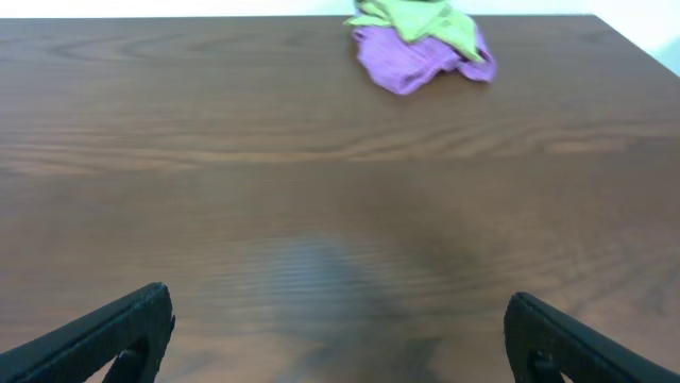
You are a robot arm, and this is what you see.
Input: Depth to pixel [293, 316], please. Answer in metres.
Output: 0.255 m.
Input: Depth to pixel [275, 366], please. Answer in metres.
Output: 0.233 m.
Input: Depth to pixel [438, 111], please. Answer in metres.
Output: 0.421 m.
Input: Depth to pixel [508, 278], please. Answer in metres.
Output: 0.281 m.
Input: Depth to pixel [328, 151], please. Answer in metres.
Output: 0.369 m.
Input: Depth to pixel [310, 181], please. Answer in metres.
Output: 0.341 m.
